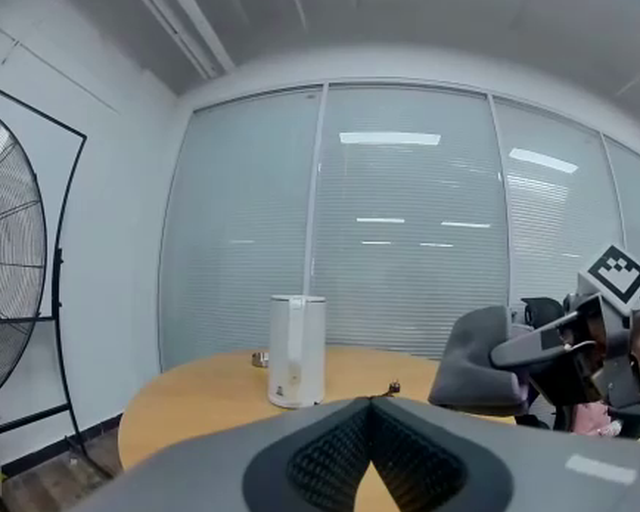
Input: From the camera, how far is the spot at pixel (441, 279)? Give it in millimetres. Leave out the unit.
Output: 1028
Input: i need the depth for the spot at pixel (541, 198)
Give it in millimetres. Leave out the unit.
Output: 934
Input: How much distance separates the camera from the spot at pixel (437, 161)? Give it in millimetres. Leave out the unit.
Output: 1142
